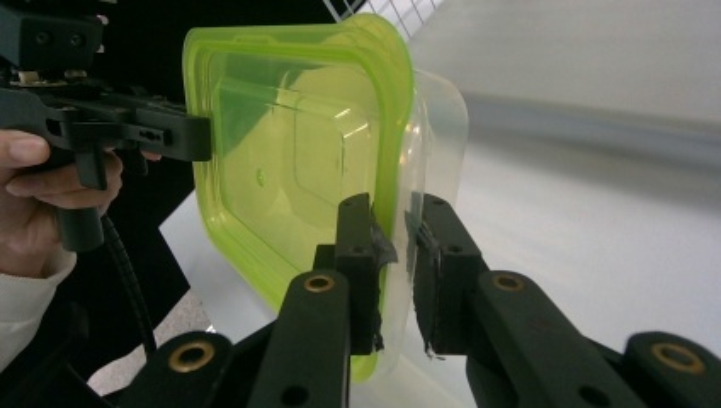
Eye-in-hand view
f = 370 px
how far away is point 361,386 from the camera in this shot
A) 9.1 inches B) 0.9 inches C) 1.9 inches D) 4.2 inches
A
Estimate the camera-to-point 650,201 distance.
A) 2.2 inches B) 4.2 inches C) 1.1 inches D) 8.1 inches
D
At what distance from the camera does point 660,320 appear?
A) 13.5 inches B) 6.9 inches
B
